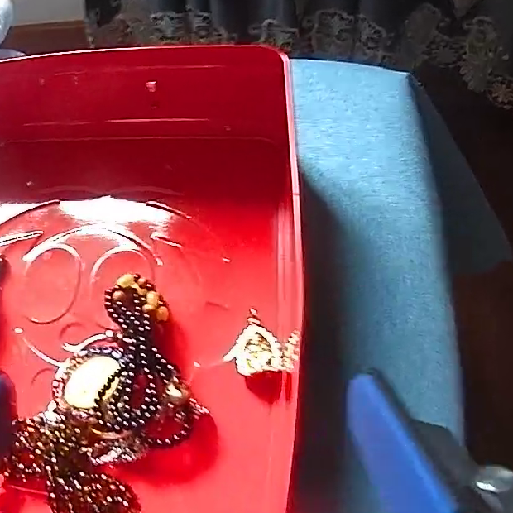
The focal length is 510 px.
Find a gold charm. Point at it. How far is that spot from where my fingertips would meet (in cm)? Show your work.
Where the fingertips would meet: at (187, 387), depth ~ 12.9 cm
Gold charm: at (256, 352), depth ~ 22.0 cm
Forward = object depth - fingertip depth = 22.0 - 12.9 = 9.1 cm
Right of the fingertips ~ 3.1 cm
Down from the fingertips ~ 1.0 cm
Distance = sqrt(forward**2 + right**2 + down**2) = sqrt(9.1**2 + 3.1**2 + 1.0**2) = 9.7 cm
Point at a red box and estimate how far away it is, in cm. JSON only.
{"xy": [155, 161], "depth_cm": 28.7}
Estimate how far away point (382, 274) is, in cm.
23.3
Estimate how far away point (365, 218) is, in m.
0.249
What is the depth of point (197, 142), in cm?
29.0
